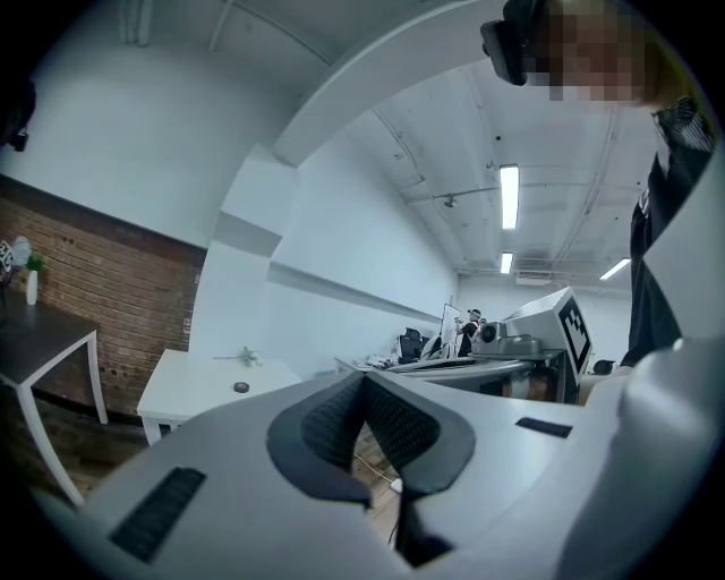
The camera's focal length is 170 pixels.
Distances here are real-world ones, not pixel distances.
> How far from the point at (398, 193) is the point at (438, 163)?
Approx. 2.3ft.
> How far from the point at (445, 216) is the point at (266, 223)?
Approx. 9.0ft.
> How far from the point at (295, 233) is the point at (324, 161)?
Approx. 2.7ft.
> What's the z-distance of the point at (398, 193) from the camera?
Approx. 7.7ft.
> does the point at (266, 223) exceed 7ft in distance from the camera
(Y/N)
N.
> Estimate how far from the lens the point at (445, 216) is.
Approx. 8.6ft.
